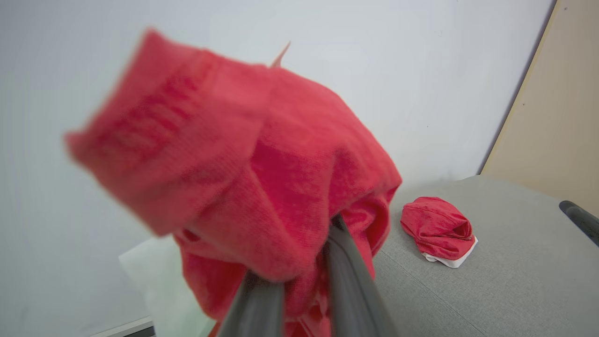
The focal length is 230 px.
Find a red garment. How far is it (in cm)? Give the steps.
Location: (435, 223)
Opposite edges: (416, 244), (459, 211)
Apparent size = √((459 - 416)² + (244 - 211)²) = 54 px
Actual size ≈ 11.8 cm
Distance = focal length · actual size / apparent size = 230 · 11.8 / 54 = 50.3 cm
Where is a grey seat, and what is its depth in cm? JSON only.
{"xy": [521, 291], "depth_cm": 40.5}
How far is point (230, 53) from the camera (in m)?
0.41
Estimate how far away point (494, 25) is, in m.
0.82
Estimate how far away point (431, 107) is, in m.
0.83
